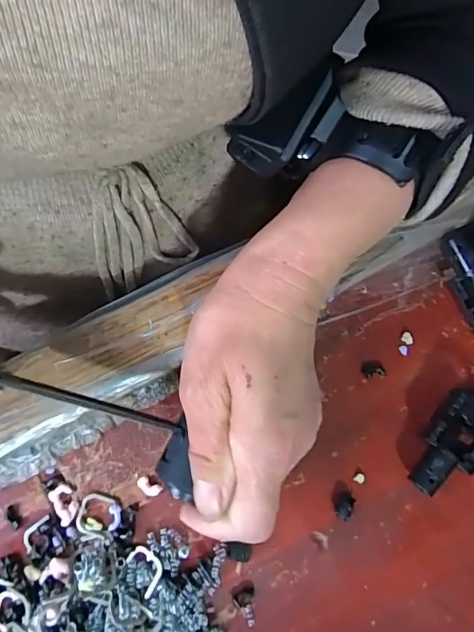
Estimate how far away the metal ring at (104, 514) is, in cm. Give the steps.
Opposite edges: (76, 514), (121, 514)
Physical span ≈ 2.3 cm
Span in the image = 121 - 76 = 45 px
Focal length ≈ 450 px
Depth = focal length × physical span / span in the image = 450 × 2.3 / 45 = 23.0 cm
